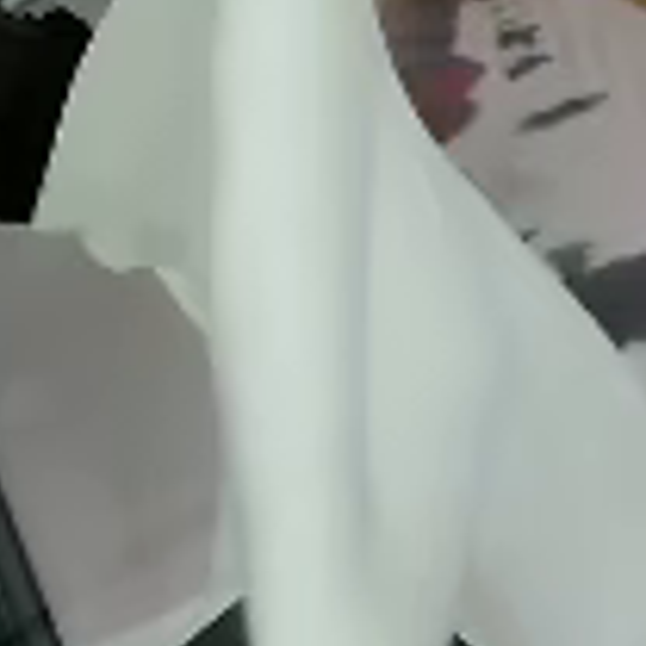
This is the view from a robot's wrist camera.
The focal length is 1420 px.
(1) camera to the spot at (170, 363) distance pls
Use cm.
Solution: 71.4 centimetres
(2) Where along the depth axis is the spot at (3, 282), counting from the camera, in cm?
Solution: 82.1 centimetres
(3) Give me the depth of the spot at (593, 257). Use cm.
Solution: 64.1 centimetres
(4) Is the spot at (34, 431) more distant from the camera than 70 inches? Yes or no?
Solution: no
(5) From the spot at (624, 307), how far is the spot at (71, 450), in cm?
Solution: 27.6 centimetres
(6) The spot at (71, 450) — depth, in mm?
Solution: 698 millimetres
